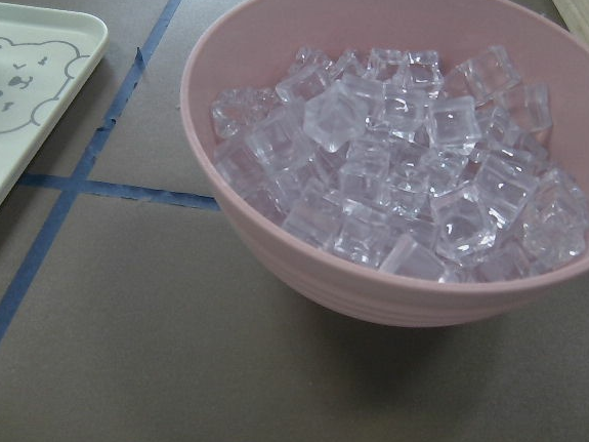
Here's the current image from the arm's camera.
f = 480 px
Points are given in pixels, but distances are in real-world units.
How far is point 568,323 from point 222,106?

8.2 inches.

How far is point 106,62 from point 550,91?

11.9 inches.

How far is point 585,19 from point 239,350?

16.0 inches.

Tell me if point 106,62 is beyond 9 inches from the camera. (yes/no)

Yes.

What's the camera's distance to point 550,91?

9.8 inches.

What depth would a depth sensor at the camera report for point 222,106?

8.8 inches.

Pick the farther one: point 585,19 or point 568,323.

Point 585,19.

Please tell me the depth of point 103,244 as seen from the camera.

10.3 inches.

